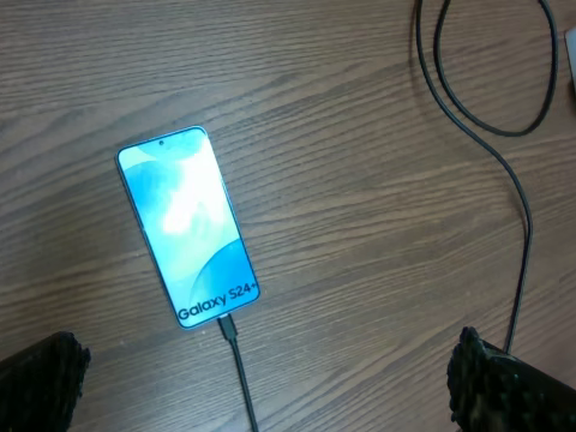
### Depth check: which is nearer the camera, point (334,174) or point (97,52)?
point (97,52)

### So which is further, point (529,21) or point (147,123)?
point (529,21)

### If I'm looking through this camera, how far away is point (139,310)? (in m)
0.315

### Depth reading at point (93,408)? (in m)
0.305

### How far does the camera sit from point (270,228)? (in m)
0.352

